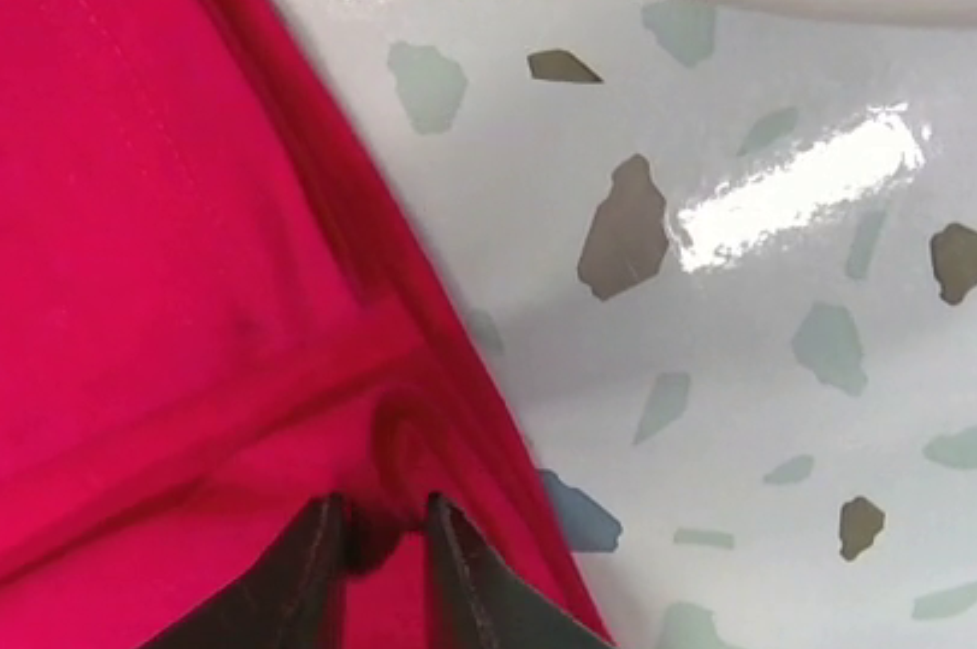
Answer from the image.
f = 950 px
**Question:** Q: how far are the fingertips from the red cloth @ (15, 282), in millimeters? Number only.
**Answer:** 78

